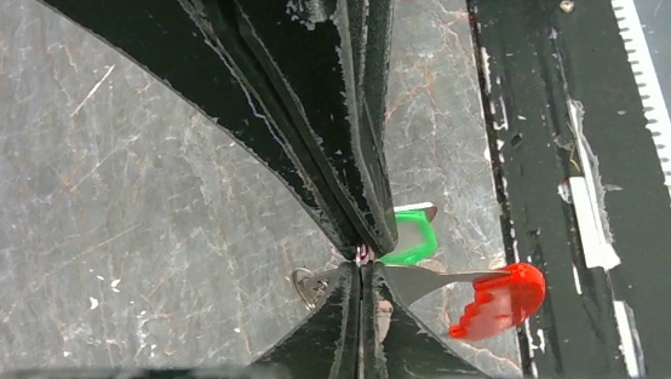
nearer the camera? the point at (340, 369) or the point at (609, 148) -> point at (340, 369)
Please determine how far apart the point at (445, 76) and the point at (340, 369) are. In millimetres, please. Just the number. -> 401
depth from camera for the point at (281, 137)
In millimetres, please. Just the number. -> 107
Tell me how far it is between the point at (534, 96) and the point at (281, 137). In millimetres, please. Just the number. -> 360
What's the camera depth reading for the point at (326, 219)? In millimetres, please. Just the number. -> 126
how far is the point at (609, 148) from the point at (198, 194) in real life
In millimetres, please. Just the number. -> 343
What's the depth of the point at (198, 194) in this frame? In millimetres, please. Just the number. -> 475
